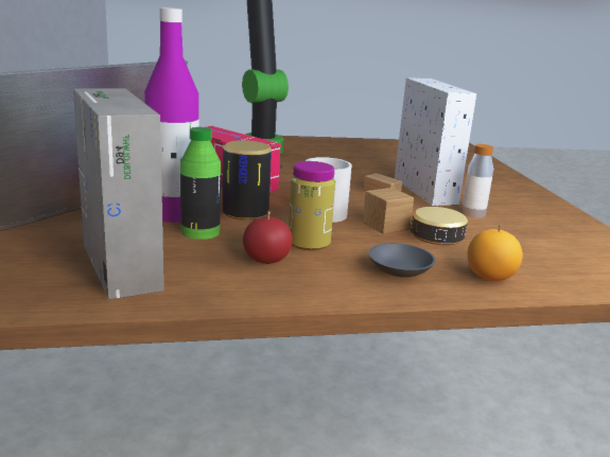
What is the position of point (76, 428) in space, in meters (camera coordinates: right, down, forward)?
(-0.681, 0.601, 1.954)

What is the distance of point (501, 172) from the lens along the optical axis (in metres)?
1.377

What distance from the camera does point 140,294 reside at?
747mm

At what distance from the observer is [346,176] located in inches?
39.24

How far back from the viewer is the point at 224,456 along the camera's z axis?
186.6 centimetres

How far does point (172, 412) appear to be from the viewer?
2.042 m

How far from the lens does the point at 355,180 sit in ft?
4.067

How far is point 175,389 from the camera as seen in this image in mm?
2158

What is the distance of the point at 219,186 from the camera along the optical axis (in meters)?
0.907

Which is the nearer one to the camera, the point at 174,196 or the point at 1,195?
the point at 1,195

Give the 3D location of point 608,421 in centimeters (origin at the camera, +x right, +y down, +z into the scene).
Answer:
(103.3, 65.8, 209.6)

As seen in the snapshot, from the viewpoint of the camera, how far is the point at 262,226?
32.35 inches

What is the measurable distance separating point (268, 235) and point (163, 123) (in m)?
0.241

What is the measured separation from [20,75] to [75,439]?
1383 millimetres

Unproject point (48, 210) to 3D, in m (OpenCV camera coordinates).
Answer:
(-0.369, -0.026, 0.948)

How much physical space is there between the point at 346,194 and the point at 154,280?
373 millimetres

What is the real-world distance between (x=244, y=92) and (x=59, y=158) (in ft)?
1.666

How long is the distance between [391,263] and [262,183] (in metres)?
0.248

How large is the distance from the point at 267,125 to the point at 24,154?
569mm
